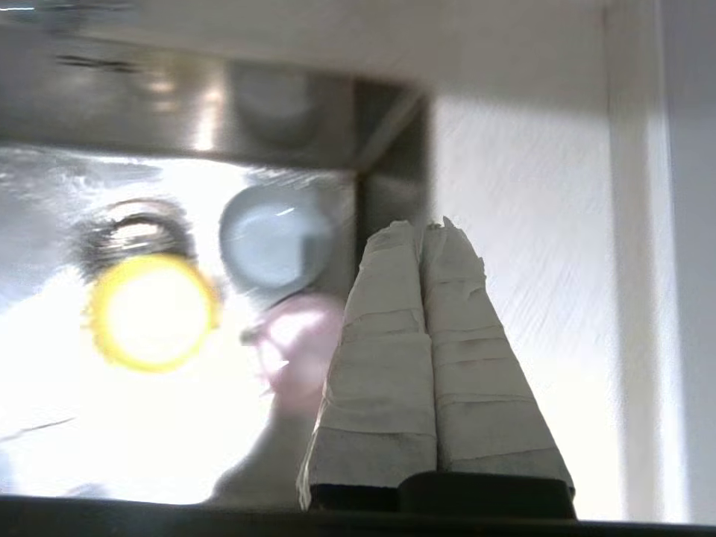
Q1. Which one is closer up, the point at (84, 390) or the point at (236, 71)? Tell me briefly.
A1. The point at (236, 71), I think.

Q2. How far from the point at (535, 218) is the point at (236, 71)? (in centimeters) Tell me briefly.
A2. It comes to 25.7 cm.

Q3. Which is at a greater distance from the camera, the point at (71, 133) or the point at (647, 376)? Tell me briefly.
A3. That's the point at (71, 133).

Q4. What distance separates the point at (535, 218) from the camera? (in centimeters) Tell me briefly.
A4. That's 38.6 cm.

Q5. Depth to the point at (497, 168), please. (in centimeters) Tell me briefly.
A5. Estimated at 38.4 cm.

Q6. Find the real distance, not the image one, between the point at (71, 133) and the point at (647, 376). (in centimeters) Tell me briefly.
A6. Looks like 56.6 cm.

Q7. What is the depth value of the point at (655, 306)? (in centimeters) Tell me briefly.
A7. 38.9 cm.

